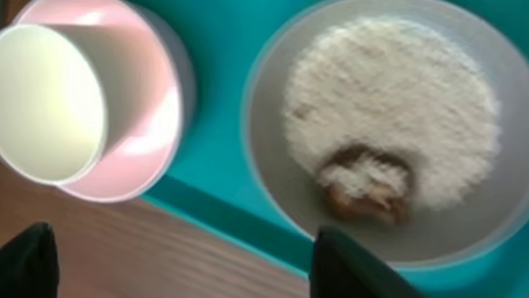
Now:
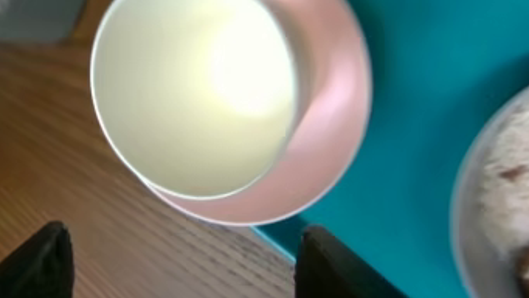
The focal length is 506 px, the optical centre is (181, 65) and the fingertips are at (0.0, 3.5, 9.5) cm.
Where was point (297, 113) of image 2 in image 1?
[104, 107]
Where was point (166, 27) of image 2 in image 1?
[18, 72]
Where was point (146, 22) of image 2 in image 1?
[3, 71]
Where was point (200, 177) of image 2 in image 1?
[62, 165]
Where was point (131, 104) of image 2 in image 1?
[5, 129]
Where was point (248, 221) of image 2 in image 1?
[128, 191]
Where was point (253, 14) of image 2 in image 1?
[65, 48]
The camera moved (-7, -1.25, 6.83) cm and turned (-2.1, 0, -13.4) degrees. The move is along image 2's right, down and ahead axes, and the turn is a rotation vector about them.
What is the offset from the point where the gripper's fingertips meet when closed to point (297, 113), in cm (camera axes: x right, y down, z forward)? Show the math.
Match in image 1: (104, 107)
Lens distortion: small
Corrected for the turn = (104, 107) rotated by (2.1, 0, 13.4) degrees = (99, 70)
Disparity in x = 99 - 297 = -198 px
Pixels from centre = 99 - 181 = -82 px
Depth = (focal length × move right - pixels from centre × move ahead) / disparity = (506 × (-7) - (-82) × 6.83) / (-198) = (-3542 - (-560.06)) / (-198) = -2981.94 / (-198) = 15.1 cm
Right of the camera = (x - centre x) × depth / focal length = (297 - 181) × 15.1 / 506 = 3.5 cm
Down from the camera = (y - centre y) × depth / focal length = (113 - 65) × 15.1 / 506 = 1.4 cm
Offset = (right, down, depth) - fingertips = (3.5, 1.4, 15.1) - (0.0, 3.5, 9.5) = (3.5, -2.1, 5.6) cm
Between the fingers? no
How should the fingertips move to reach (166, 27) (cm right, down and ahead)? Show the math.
Match in image 1: (18, 72)
Lens distortion: small
Corrected for the turn = (18, 72) rotated by (2.1, 0, 13.4) degrees = (23, 16)
Disparity in x = 23 - 166 = -143 px
Pixels from centre = 23 - 181 = -158 px
Depth = (focal length × move right - pixels from centre × move ahead) / disparity = (506 × (-7) - (-158) × 6.83) / (-143) = (-3542 - (-1079.14)) / (-143) = -2462.86 / (-143) = 17.2 cm
Right of the camera = (x - centre x) × depth / focal length = (166 - 181) × 17.2 / 506 = -0.5 cm
Down from the camera = (y - centre y) × depth / focal length = (27 - 65) × 17.2 / 506 = -1.3 cm
Offset = (right, down, depth) - fingertips = (-0.5, -1.3, 17.2) - (0.0, 3.5, 9.5) = (-0.5, -4.8, 7.7) cm
Between the fingers? no
